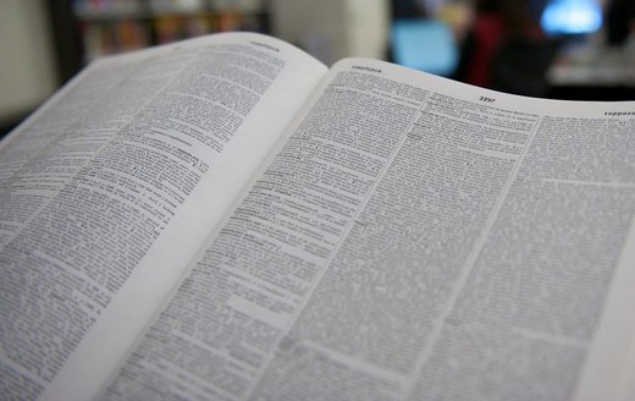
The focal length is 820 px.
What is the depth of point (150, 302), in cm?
207.0
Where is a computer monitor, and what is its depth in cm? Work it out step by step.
Position in the image: (424, 45)
Edges: (391, 29), (457, 60)
Size in pixels = √((457 - 391)² + (60 - 29)²) = 73 px
Physical size ≈ 41.0 cm
Distance = focal length × physical size / size in pixels = 820 × 41.0 / 73 = 460.5 cm
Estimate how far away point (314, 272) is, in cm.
206.3
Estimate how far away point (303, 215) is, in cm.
209.5
